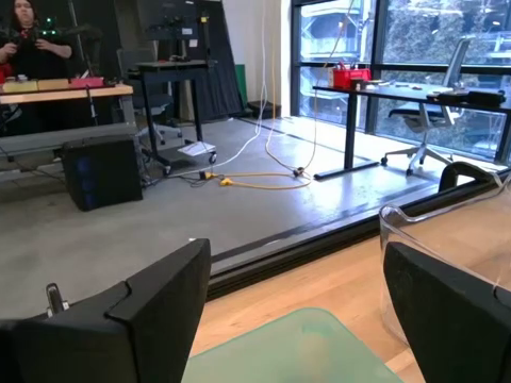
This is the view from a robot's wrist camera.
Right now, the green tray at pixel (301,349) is 13.8 cm from the gripper tips.
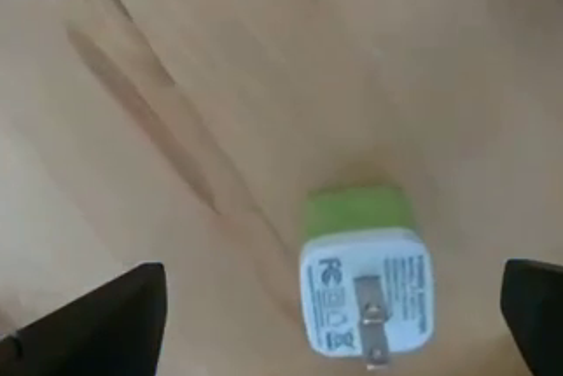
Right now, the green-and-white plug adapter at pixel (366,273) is 2.8 cm from the gripper tips.
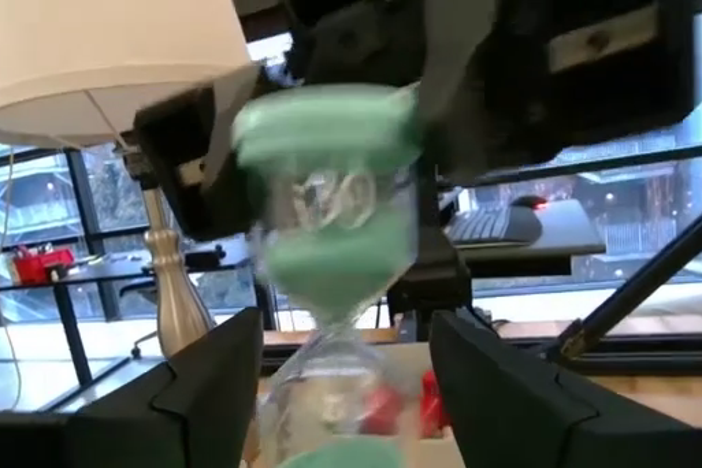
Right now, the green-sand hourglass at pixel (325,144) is 4.6 cm from the gripper tips.
